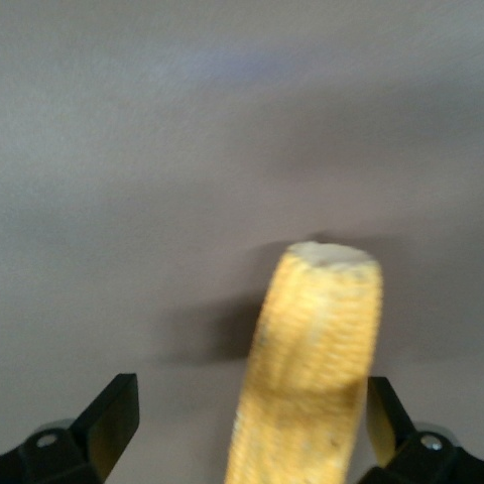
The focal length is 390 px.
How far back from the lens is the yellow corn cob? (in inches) About 5.3 in
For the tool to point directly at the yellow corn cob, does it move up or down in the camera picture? Up
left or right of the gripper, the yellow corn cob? Right
